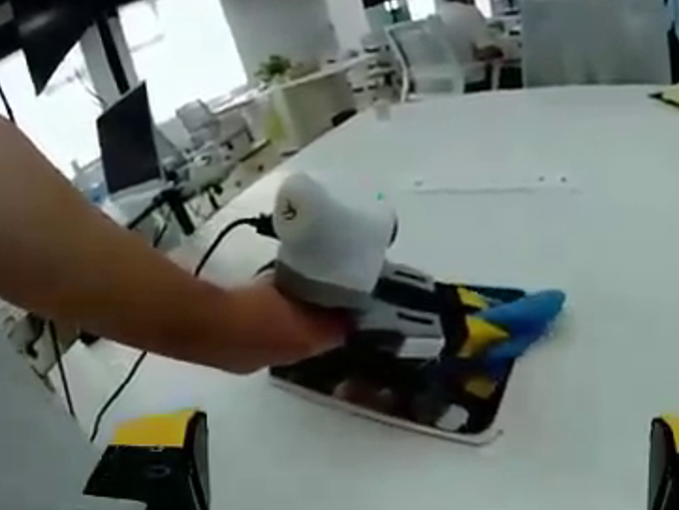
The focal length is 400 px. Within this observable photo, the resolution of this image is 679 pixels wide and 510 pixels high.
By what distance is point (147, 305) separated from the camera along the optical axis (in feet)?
0.682

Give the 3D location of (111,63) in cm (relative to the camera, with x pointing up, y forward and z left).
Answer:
(47.4, 81.5, 61.6)

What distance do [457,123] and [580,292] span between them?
625mm

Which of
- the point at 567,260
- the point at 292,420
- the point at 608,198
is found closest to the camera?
the point at 292,420

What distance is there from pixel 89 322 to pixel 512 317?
0.296m

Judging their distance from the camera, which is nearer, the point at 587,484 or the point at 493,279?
the point at 587,484

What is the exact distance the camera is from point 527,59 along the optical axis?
3.202ft

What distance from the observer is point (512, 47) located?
2138 millimetres

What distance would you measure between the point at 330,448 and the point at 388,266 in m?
0.156

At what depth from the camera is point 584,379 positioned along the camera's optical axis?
0.806 feet

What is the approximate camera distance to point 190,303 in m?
0.225

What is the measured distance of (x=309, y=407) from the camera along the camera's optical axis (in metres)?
0.333

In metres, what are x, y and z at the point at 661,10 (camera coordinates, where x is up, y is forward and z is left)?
(0.667, 0.638, -0.821)

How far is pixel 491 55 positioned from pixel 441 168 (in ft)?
5.947

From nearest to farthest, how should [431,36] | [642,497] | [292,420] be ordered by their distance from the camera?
1. [642,497]
2. [292,420]
3. [431,36]

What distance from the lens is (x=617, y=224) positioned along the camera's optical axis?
1.199 ft

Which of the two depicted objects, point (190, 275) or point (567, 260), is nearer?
point (190, 275)

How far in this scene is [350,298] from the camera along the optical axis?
246 millimetres

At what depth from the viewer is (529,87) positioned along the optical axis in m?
1.005

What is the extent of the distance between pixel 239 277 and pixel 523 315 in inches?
16.57

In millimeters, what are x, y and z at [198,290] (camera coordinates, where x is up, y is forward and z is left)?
(-22, 231, 87)

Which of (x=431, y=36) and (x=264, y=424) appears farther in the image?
(x=431, y=36)

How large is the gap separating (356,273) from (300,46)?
257.21 inches
